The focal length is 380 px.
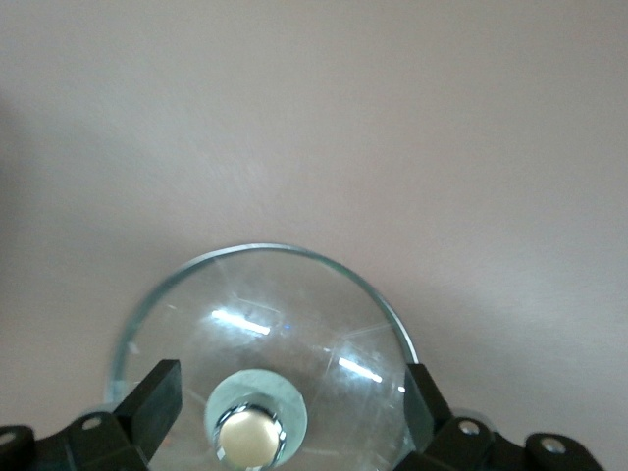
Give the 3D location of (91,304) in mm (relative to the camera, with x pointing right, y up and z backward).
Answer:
(-178, -51, -298)

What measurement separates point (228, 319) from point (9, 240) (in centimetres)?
18.4

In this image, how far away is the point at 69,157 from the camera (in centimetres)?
29.8

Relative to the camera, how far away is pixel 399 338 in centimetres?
29.8

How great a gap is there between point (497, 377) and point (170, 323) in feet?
0.86

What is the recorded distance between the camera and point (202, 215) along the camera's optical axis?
0.978 feet

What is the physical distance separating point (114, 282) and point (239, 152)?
5.60 inches

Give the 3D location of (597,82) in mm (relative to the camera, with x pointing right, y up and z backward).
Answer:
(222, 124, -299)

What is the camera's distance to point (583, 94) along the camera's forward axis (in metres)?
0.30

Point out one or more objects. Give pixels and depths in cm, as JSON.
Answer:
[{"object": "knob", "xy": [250, 440], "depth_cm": 22.6}, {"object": "lid", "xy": [286, 305], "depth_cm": 29.8}]

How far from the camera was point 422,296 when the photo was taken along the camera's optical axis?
298 millimetres

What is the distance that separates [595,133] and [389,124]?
164 millimetres

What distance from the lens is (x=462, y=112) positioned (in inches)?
11.77

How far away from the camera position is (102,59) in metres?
0.30

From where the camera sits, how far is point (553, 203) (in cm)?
29.9
